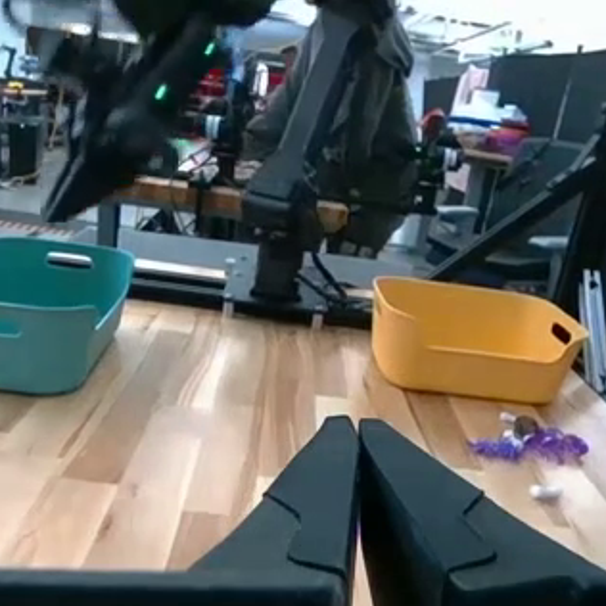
the basket at (x=516, y=328) width estimate ... 7.8 in
the basket at (x=516, y=328) distance from viewpoint ... 28.1 in
